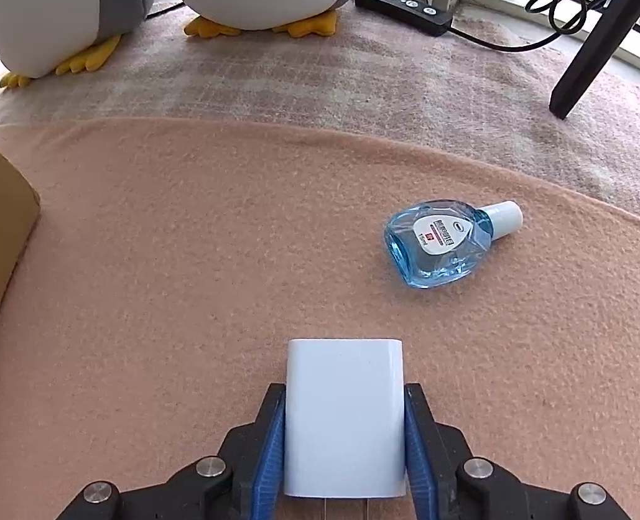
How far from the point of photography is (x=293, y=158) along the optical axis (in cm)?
16.5

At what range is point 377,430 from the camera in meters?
0.10

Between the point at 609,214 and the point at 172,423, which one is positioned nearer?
the point at 172,423

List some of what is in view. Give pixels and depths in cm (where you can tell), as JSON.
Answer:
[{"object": "blue eye-drop bottle", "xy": [438, 244], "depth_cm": 12.5}, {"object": "black tripod", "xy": [616, 1]}, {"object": "black remote-like controller", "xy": [404, 4], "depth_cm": 21.2}, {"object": "white charger plug", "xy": [342, 418], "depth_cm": 10.0}]

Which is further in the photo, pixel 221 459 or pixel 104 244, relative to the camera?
pixel 104 244

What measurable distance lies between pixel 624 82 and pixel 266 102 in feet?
0.84

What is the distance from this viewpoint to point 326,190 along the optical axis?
157 mm

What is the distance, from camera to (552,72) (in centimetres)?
19.5

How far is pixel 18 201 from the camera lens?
14.7cm

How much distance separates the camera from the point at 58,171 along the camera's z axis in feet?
0.58

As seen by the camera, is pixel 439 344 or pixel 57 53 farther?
pixel 57 53

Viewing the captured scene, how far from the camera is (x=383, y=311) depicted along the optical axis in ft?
0.44

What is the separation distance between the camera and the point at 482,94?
0.18 meters

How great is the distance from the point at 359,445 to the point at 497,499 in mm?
44

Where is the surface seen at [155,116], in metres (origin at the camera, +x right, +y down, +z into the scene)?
(-0.092, -0.081, 0.189)

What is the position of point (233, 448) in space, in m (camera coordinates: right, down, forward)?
(-0.022, 0.046, 0.084)

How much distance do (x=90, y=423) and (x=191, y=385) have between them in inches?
1.91

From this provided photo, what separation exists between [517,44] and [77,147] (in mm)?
282
